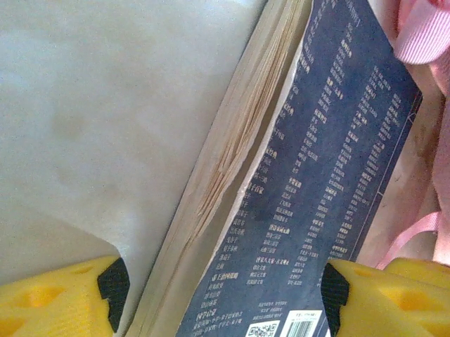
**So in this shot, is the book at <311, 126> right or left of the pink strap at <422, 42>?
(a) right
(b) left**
b

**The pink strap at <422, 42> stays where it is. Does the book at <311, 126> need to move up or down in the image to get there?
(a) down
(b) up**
b

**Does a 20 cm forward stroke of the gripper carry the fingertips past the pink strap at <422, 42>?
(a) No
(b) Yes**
b

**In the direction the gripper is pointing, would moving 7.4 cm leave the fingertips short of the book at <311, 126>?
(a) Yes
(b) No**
b

